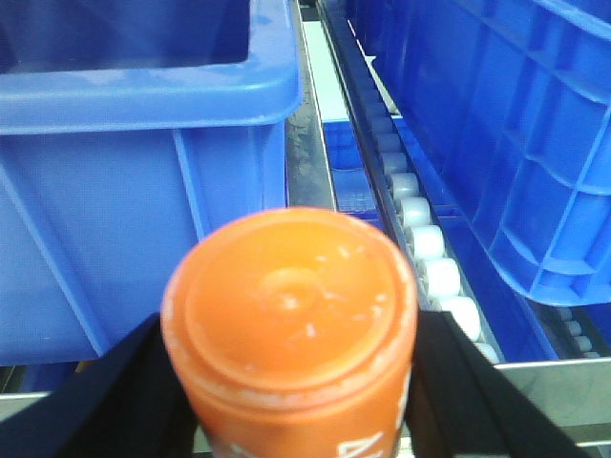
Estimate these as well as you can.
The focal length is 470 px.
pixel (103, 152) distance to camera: 0.166 m
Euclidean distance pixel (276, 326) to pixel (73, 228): 0.142 m
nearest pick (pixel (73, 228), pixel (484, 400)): Pixel (484, 400)
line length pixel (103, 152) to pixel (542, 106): 0.213 m
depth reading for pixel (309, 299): 0.083 m
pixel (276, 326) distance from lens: 0.079 m
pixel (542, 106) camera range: 0.245 m
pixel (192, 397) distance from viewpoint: 0.078 m
